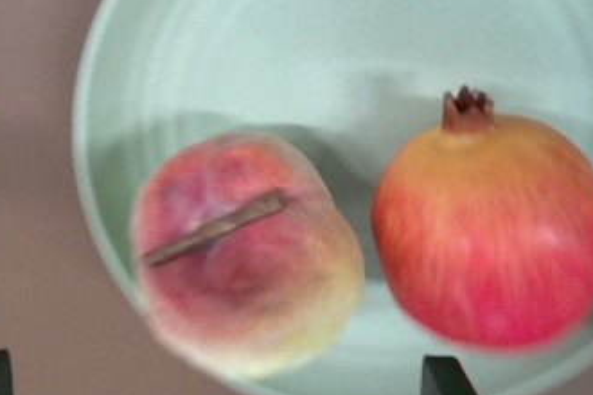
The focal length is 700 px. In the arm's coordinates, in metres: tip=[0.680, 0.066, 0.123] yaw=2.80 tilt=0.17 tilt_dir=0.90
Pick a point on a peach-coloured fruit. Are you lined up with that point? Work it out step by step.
Peach-coloured fruit: pixel (248, 252)
Spot straight below the gripper: (239, 272)
Offset right in the picture ≈ 0.003 m
Offset up in the picture ≈ 0.005 m
Picture right, in the arm's axes = (cos(yaw), sin(yaw)) = (cos(2.80), sin(2.80)) = (-0.942, 0.335)
Picture up, in the arm's axes = (-sin(yaw), cos(yaw)) = (-0.335, -0.942)
Move = offset right × picture right + offset up × picture up = 0.003 × (-0.942, 0.335) + 0.005 × (-0.335, -0.942) = (-0.005, -0.004) m
Target = tip + move = (0.680, 0.066) + (-0.005, -0.004) = (0.675, 0.062) m
Distance to move = √((-0.005)² + (-0.004)²) = 0.006 m
Lined up (within 0.02 m)? 0.006 < 0.02, so yes
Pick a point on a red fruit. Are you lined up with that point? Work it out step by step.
Red fruit: pixel (493, 232)
Spot straight below the gripper: (239, 272)
Offset right in the picture ≈ 0.077 m
Offset up in the picture ≈ 0.010 m
Picture right, in the arm's axes = (cos(yaw), sin(yaw)) = (cos(2.80), sin(2.80)) = (-0.942, 0.335)
Picture up, in the arm's axes = (-sin(yaw), cos(yaw)) = (-0.335, -0.942)
Move = offset right × picture right + offset up × picture up = 0.077 × (-0.942, 0.335) + 0.010 × (-0.335, -0.942) = (-0.076, 0.016) m
Target = tip + move = (0.680, 0.066) + (-0.076, 0.016) = (0.604, 0.082) m
Distance to move = √((-0.076)² + 0.016²) = 0.078 m
Lined up (within 0.02 m)? 0.078 ≥ 0.02, so no
